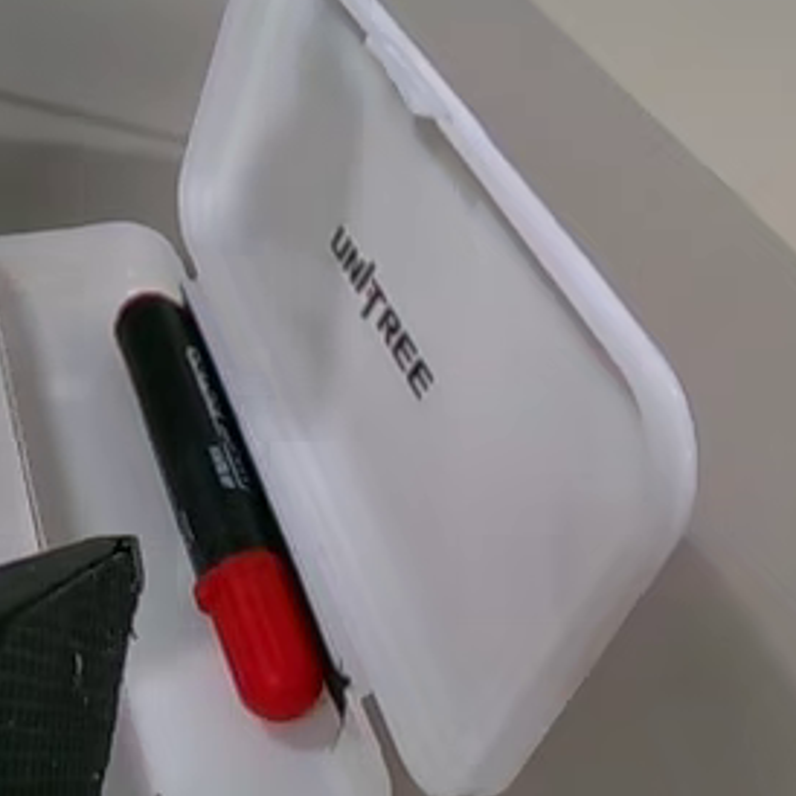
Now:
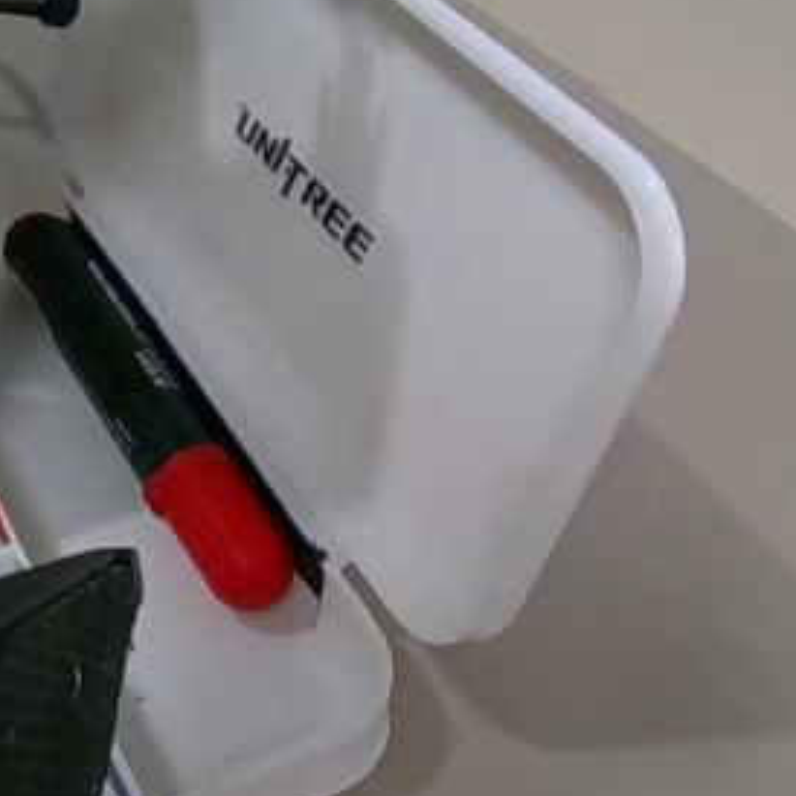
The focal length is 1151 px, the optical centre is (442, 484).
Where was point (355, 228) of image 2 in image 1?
[419, 364]
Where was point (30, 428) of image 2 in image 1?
[109, 507]
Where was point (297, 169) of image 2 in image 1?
[378, 295]
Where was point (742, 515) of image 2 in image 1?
out of view
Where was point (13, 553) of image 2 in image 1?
hidden
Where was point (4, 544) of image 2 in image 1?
hidden
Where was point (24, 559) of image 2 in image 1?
hidden
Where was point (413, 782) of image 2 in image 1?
out of view
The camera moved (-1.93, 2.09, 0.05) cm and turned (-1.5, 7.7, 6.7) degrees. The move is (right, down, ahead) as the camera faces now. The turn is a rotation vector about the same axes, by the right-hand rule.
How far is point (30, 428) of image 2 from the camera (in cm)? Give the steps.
In image 1: (109, 507)
Lens distortion: small
Corrected for the turn = (109, 507) rotated by (1.5, -7.7, -6.7) degrees = (-62, 527)
Shift in y = 527 - 428 = 99 px
Pixels from centre = 527 - 484 = 43 px
Depth = (focal length * move down - pixels from centre * move ahead) / shift = (1151 * 2.09 - 43 * 0.05) / 99 = (2405.59 - 2.15) / 99 = 2403.44 / 99 = 24.3 cm
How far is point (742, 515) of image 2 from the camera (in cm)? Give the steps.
In image 1: out of view, so can't triangulate
Depth: about 24.8 cm
